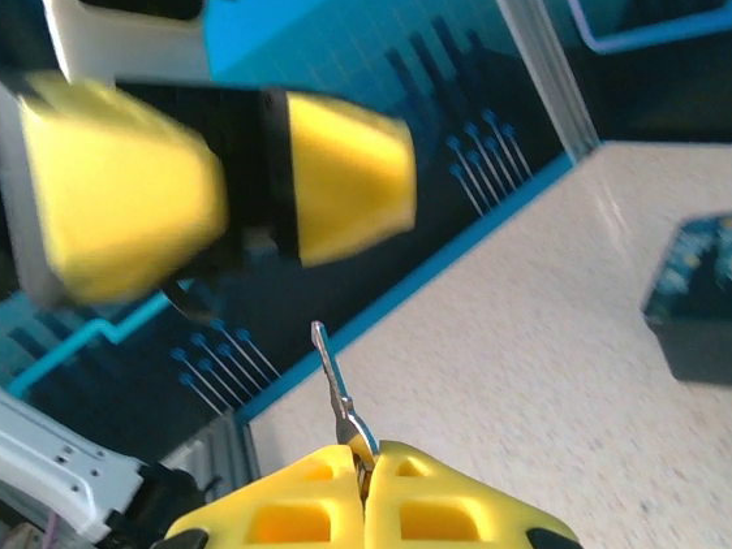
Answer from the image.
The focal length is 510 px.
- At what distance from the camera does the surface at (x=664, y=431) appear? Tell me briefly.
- Looks like 38.8 centimeters.
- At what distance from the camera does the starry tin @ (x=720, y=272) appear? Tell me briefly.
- Looks like 38.1 centimeters.
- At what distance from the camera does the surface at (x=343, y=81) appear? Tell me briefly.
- Looks like 74.8 centimeters.
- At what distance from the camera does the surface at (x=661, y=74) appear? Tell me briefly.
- Looks like 68.1 centimeters.
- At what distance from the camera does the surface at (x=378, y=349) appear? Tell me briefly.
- Looks like 70.9 centimeters.
